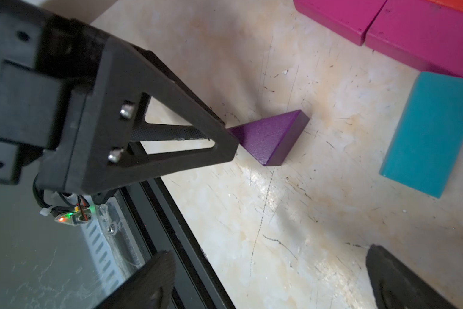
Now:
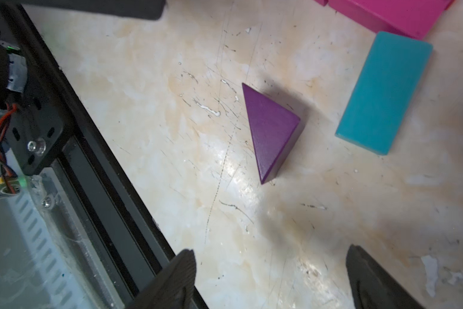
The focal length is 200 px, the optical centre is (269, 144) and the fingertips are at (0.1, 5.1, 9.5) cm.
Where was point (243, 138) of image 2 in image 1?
[284, 175]
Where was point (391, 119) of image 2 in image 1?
[442, 161]
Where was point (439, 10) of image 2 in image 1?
out of view
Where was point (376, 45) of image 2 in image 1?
[419, 86]
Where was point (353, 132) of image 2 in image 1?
[399, 174]
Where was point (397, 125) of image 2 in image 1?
[449, 167]
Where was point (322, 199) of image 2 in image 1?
[368, 239]
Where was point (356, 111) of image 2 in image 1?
[401, 151]
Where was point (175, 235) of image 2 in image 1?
[221, 266]
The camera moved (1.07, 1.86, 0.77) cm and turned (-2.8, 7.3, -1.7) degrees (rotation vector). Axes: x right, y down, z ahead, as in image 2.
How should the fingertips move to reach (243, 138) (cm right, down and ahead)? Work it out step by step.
Same point in image 1: (284, 175)
Lens distortion: small, but non-square pixels can throw off triangulation
Depth ≈ 15.0 cm
Right of the camera = (x - centre x) × depth / focal length = (243 - 269) × 15.0 / 200 = -1.9 cm
Down from the camera = (y - centre y) × depth / focal length = (138 - 144) × 15.0 / 200 = -0.5 cm
Offset = (right, down, depth) - fingertips = (-1.9, -0.5, 15.0) - (0.1, 5.1, 9.5) = (-2.0, -5.6, 5.5) cm
Would closing now pinch that exact spot? no
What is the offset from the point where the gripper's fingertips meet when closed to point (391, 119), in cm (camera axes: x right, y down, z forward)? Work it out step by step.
Same point in image 1: (442, 161)
Lens distortion: small, but non-square pixels can throw off triangulation
Depth ≈ 11.1 cm
Right of the camera = (x - centre x) × depth / focal length = (391 - 269) × 11.1 / 200 = 6.8 cm
Down from the camera = (y - centre y) × depth / focal length = (119 - 144) × 11.1 / 200 = -1.4 cm
Offset = (right, down, depth) - fingertips = (6.8, -1.4, 11.1) - (0.1, 5.1, 9.5) = (6.7, -6.5, 1.6) cm
Would closing now pinch that exact spot? no
